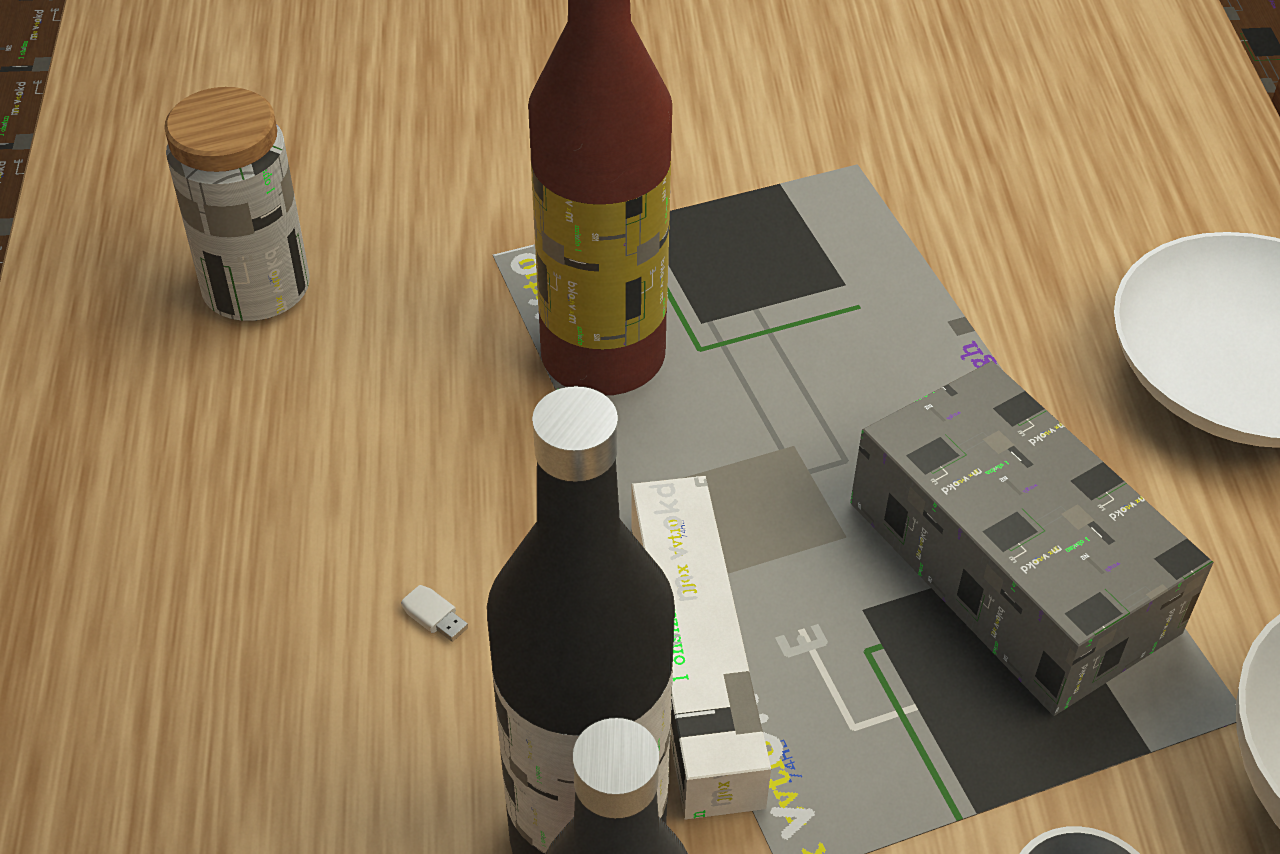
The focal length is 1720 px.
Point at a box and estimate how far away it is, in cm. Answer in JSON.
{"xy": [704, 654], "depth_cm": 85.0}
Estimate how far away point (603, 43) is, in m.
0.854
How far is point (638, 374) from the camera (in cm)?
101.3
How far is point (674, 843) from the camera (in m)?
0.653
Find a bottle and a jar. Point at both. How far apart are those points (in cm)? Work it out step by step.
Bottle: at (575, 622), depth: about 65.4 cm
Jar: at (237, 202), depth: about 98.0 cm
Difference in the image plane: about 28.8 cm
Depth difference = 98.0 - 65.4 = 32.6 cm
Straight-line distance = sqrt(difference in the image plane^2 + depth difference^2) = sqrt(28.8^2 + 32.6^2) = 43.5 cm
